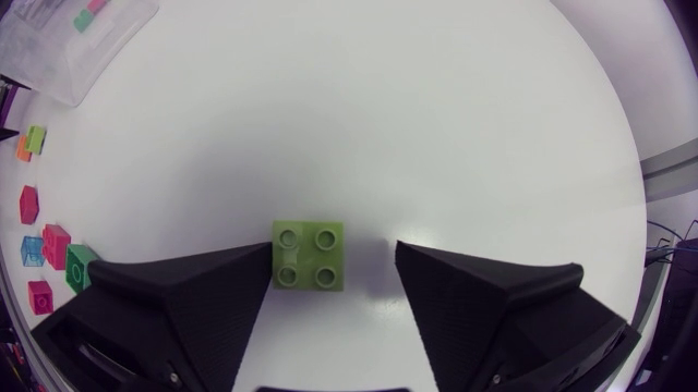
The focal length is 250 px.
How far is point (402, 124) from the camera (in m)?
0.135
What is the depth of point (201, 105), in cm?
13.2
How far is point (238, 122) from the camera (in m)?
0.131
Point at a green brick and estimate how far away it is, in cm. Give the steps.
Position in the image: (307, 241)
Endpoints: (273, 255), (343, 255)
Size in the image = 343 - 273 = 70 px
True size ~ 3.1 cm
Distance from the camera = focal length * true size / size in the image = 250 * 3.1 / 70 = 11.1 cm
